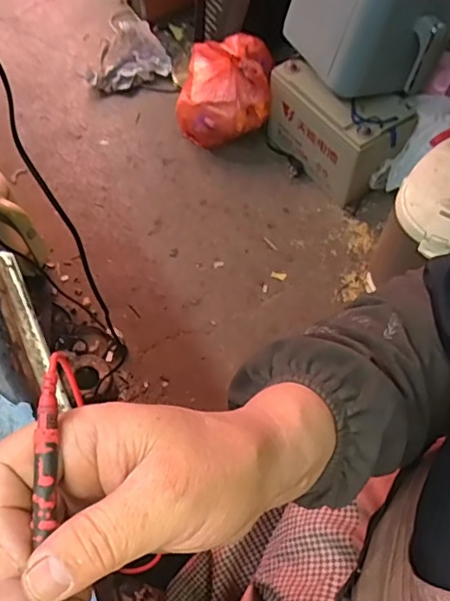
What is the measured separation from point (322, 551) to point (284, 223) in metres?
1.136

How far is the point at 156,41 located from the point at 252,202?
2.135ft

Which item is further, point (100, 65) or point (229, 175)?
point (100, 65)

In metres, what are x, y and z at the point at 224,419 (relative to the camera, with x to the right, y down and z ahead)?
(-0.001, 0.055, 0.253)

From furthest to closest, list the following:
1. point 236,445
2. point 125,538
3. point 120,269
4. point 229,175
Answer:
point 229,175 > point 120,269 > point 236,445 > point 125,538

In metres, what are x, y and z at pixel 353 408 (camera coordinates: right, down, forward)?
(0.068, 0.058, 0.297)

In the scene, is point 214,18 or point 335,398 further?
point 214,18

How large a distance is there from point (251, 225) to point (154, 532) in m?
1.330

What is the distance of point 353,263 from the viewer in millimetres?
1437

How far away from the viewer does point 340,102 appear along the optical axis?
138.5 cm

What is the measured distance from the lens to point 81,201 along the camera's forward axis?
1.534 metres

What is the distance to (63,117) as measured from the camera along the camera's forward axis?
1.715 meters

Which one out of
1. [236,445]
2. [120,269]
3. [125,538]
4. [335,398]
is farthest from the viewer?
[120,269]

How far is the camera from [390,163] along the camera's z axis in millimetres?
1471

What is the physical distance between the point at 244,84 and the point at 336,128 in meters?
0.297

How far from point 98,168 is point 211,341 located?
2.092 ft

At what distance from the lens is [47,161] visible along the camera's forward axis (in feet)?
5.285

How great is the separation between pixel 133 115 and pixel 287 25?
49.9 cm

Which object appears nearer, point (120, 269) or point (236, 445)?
point (236, 445)

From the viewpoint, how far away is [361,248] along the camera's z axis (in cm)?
146.7

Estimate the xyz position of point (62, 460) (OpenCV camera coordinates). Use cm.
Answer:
(-6.8, 6.7, 22.1)

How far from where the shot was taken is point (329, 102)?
1.386m

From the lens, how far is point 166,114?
1.659 metres
